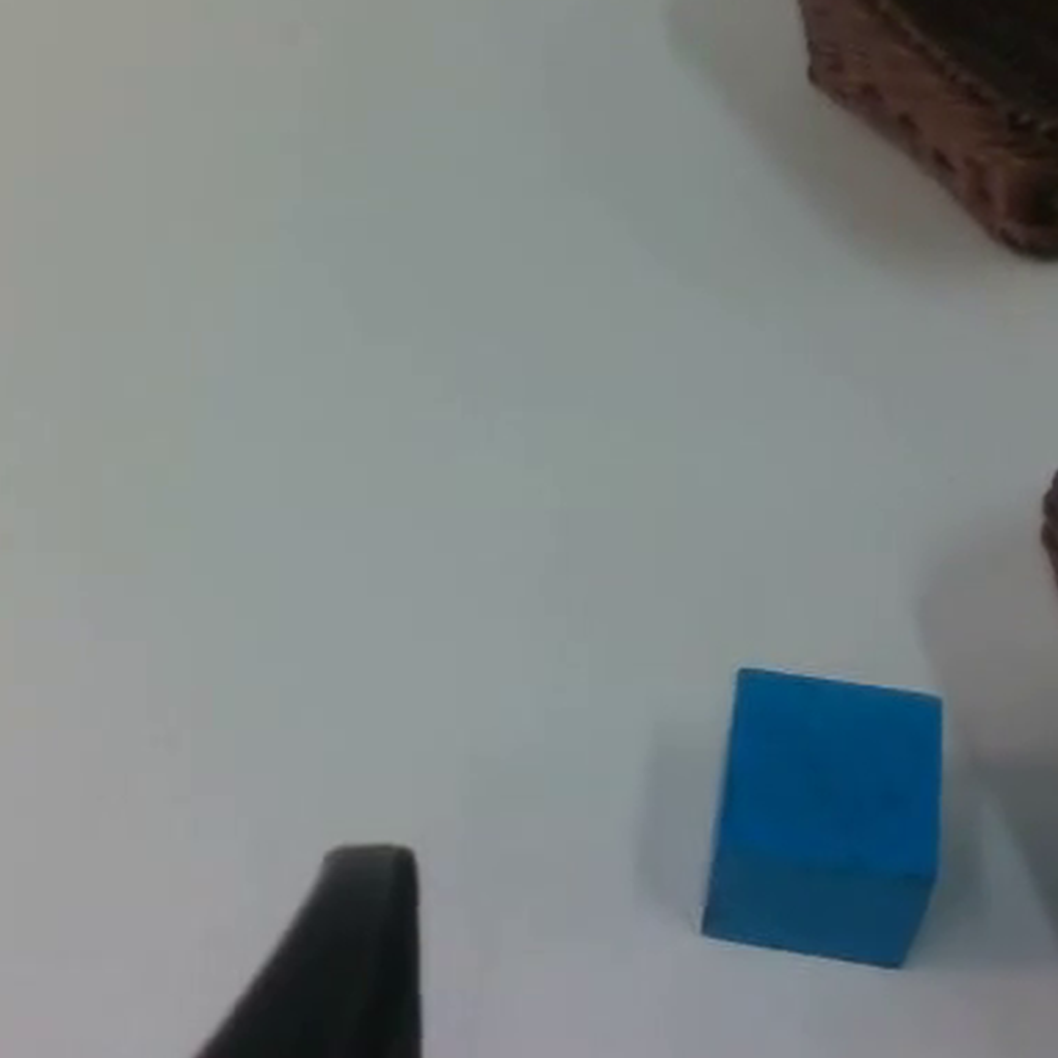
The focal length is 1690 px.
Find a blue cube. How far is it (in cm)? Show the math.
Location: (827, 835)
Edges: (811, 952), (850, 687)
Size in the image = √((850 - 811)² + (952 - 687)²) = 268 px
Actual size ≈ 6.5 cm
Distance = focal length · actual size / size in the image = 1690 · 6.5 / 268 = 41.0 cm
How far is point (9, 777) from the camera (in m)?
0.46
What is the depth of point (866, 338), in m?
0.55
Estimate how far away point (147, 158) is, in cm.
62.4
